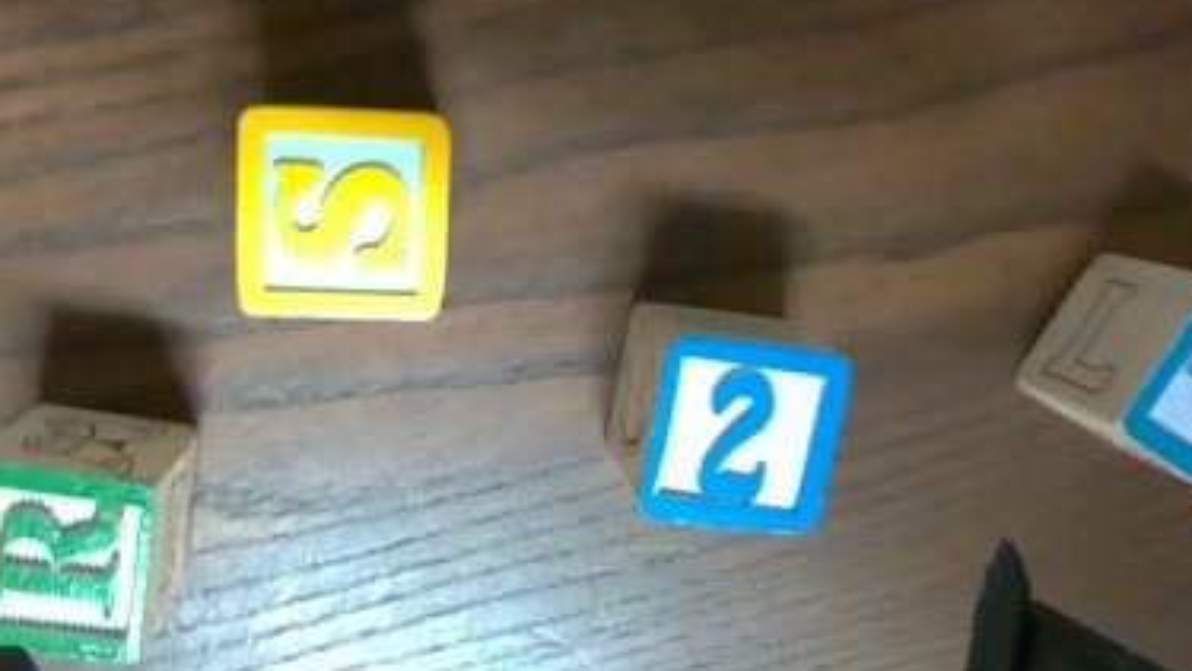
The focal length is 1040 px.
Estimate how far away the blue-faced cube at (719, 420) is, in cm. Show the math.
Actual span: about 3.7 cm
Endpoints: (614, 407), (841, 437)
Apparent span = sqrt((841 - 614)^2 + (437 - 407)^2) = 229 px
Distance = focal length * actual span / apparent span = 1040 * 3.7 / 229 = 16.8 cm
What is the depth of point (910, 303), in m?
0.191
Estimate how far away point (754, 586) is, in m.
0.201
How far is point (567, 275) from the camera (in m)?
0.184
